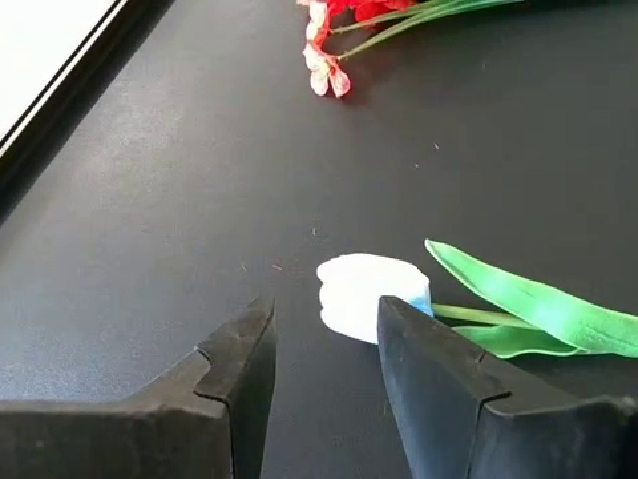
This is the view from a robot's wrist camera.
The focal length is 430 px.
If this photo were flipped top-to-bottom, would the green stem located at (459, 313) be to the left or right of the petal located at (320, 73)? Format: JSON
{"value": "right"}
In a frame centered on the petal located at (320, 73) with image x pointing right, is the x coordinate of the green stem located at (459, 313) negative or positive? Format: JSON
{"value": "positive"}
